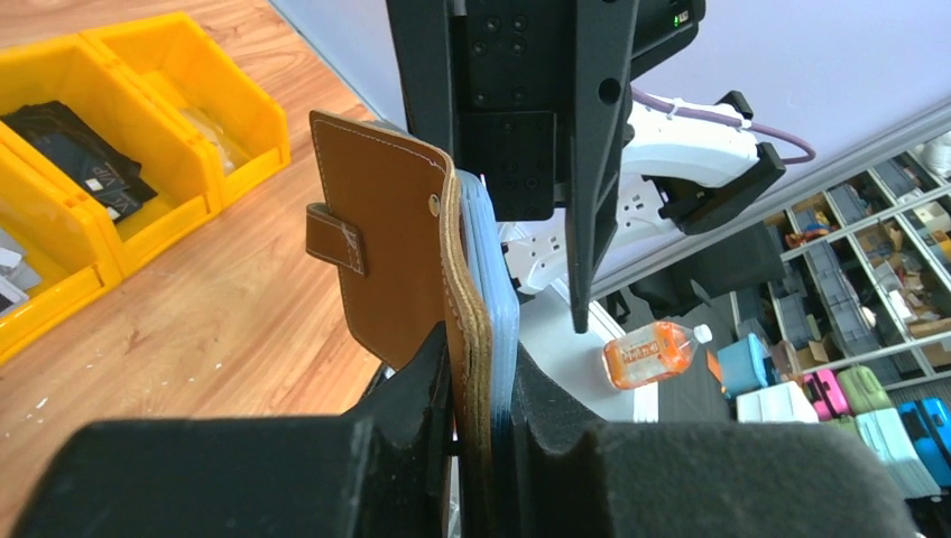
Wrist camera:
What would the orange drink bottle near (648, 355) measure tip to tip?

Roughly 20.2 cm

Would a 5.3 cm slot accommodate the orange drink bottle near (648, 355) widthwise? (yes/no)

No

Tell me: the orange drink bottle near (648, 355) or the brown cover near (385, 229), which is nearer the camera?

The brown cover

